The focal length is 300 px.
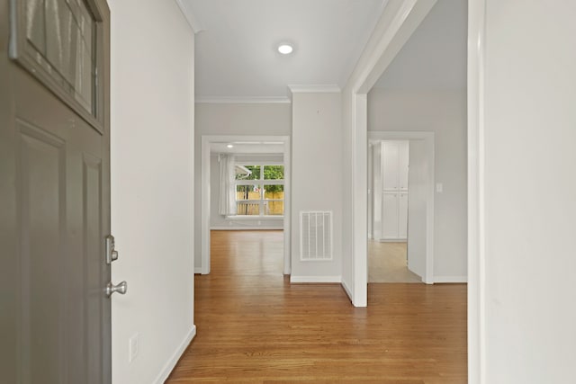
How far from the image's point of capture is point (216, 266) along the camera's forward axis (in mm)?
4766

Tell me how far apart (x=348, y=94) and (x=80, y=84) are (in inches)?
116

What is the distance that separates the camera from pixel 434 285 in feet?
12.5

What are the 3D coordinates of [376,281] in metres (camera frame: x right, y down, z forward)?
(1.17, 1.19, 3.95)

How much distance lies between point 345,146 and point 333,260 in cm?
148

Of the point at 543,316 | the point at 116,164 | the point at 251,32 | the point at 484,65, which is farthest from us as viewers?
the point at 251,32

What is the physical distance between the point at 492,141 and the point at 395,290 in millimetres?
2930

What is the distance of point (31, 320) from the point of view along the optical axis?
0.63m

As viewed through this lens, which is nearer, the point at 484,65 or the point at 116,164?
the point at 484,65

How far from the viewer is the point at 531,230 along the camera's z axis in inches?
34.6

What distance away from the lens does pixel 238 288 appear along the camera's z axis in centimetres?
366

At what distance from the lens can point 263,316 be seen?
9.21 ft

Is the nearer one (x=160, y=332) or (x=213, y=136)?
(x=160, y=332)

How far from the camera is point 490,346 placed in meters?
1.06

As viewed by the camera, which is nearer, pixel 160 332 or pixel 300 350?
pixel 160 332

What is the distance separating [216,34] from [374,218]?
5.71 meters

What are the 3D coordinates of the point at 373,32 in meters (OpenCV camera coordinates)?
(0.71, -1.32, 2.48)

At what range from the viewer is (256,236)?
313 inches

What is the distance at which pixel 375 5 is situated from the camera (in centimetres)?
218

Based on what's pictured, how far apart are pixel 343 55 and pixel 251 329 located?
2.68 meters

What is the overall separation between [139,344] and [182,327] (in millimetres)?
659

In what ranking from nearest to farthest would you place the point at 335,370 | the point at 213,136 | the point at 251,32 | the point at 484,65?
the point at 484,65, the point at 335,370, the point at 251,32, the point at 213,136

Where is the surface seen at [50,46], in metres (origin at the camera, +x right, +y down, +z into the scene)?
(-0.59, -0.36, 0.75)
